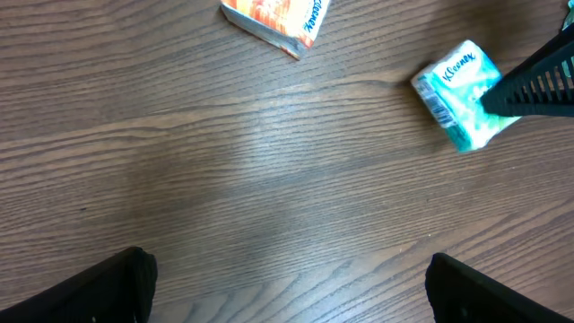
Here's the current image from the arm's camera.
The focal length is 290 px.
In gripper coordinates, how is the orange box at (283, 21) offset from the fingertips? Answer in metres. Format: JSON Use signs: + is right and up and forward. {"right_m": -0.003, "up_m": 0.071, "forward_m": 0.169}
